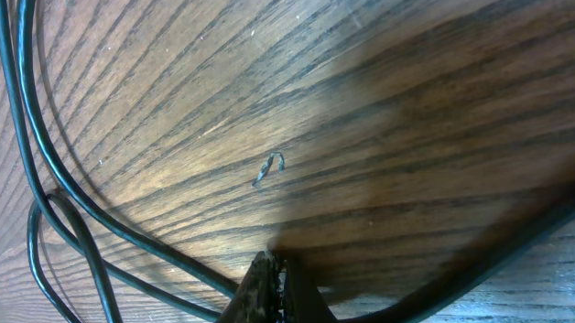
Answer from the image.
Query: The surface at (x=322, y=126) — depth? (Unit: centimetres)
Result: About 7.5 cm from the camera.
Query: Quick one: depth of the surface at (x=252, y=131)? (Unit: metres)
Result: About 0.085 m.
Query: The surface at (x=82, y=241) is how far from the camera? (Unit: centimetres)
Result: Roughly 13.9 cm.
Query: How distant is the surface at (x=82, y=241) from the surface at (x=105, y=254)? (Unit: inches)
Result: 0.7 in
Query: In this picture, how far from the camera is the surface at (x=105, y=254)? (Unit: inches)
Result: Looks like 6.0 in.
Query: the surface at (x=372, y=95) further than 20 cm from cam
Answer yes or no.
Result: No.
